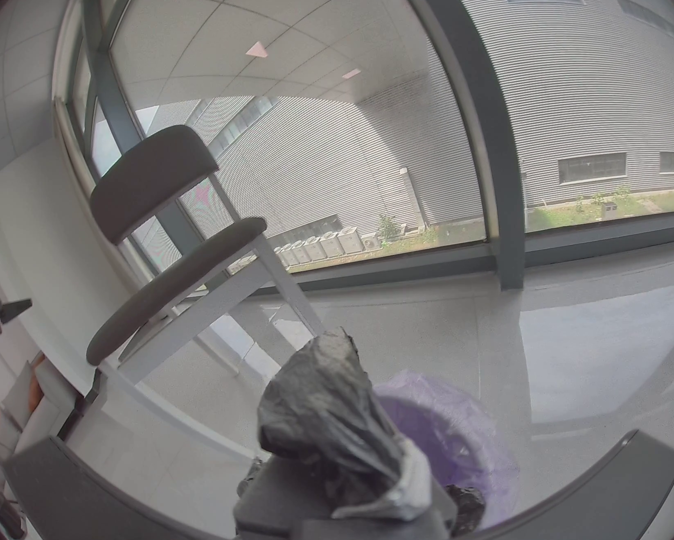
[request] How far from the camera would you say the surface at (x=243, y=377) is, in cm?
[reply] 66.6cm.
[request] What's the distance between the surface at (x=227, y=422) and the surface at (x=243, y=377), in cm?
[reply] 17.1cm.
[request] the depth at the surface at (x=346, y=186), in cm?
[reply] 66.1cm.
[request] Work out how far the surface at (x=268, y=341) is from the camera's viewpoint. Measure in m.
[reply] 0.780m.
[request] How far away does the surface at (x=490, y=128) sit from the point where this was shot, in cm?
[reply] 29.6cm.
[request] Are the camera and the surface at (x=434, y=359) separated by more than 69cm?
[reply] No.
